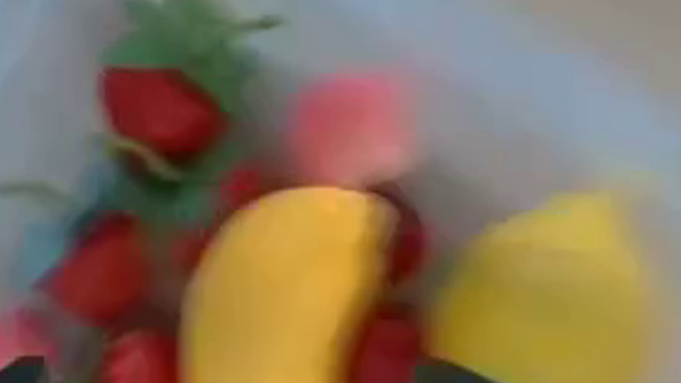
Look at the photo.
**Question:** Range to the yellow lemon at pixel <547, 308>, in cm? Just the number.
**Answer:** 18.6

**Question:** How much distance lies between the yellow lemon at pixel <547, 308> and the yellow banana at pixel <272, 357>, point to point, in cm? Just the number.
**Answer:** 6.1

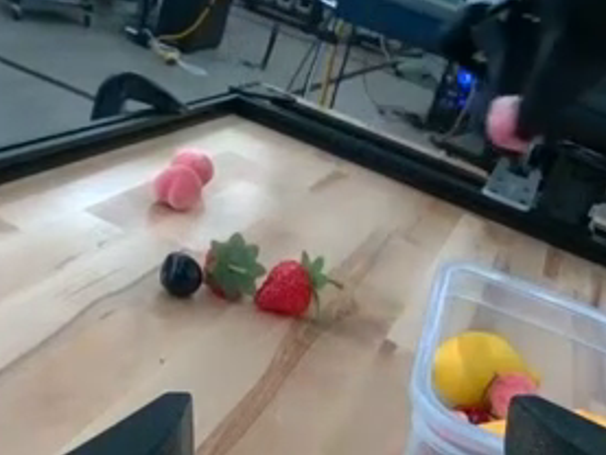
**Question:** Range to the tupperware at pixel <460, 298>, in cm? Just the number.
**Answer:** 41.7

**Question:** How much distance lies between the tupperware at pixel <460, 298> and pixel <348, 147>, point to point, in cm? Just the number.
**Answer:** 43.4

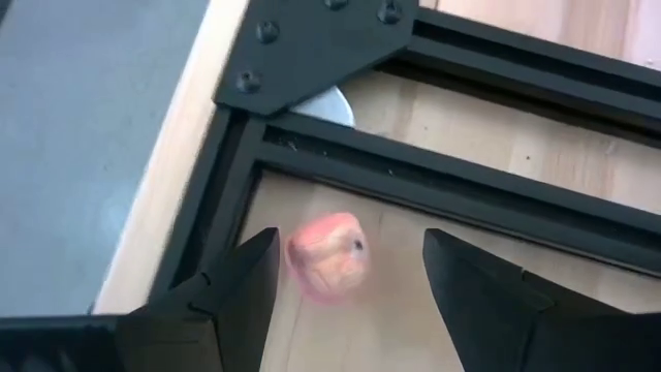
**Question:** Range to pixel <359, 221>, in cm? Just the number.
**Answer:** 13.1

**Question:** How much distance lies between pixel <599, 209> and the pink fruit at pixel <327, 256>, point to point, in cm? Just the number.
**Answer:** 9.7

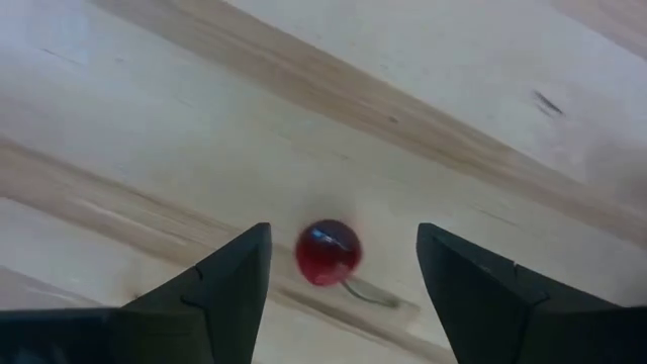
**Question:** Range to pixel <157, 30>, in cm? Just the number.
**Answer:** 10.9

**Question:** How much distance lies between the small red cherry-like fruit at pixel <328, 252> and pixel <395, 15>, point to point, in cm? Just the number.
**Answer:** 8.2

